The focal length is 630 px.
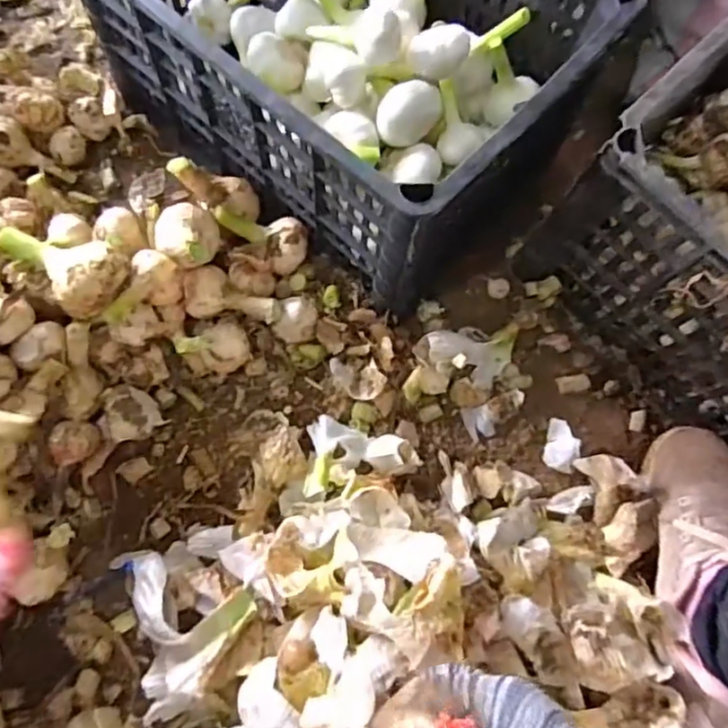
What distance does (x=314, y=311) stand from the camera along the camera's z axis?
61.0 cm

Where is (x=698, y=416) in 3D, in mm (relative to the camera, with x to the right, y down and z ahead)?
(316, 48, 625)

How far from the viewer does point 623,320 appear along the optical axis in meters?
0.605

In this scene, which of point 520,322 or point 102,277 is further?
point 520,322

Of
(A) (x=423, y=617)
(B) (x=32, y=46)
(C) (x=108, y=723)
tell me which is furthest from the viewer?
(B) (x=32, y=46)

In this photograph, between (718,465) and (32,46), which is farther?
(32,46)

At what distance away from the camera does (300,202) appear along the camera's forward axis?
57.8 centimetres

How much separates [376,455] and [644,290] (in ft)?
0.905

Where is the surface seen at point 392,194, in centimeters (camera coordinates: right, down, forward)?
(1.9, -12.1, 43.7)

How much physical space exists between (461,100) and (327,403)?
0.327 meters

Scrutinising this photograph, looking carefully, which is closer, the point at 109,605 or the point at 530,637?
the point at 530,637

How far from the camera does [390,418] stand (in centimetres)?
61.5

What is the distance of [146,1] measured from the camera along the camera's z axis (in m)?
0.474

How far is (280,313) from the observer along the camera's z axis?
0.596m

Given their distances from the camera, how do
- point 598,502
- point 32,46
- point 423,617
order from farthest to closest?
point 32,46 → point 598,502 → point 423,617

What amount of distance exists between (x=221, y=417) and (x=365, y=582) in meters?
0.226

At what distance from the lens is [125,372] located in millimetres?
587

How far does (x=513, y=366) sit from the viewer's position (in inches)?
25.39

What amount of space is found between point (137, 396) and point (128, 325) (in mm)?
74

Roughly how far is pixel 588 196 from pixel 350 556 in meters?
0.343

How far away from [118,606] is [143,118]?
1.663 feet

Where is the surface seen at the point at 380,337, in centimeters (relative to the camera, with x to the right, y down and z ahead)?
(1.4, -2.8, 62.1)

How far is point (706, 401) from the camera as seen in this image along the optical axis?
23.97 inches
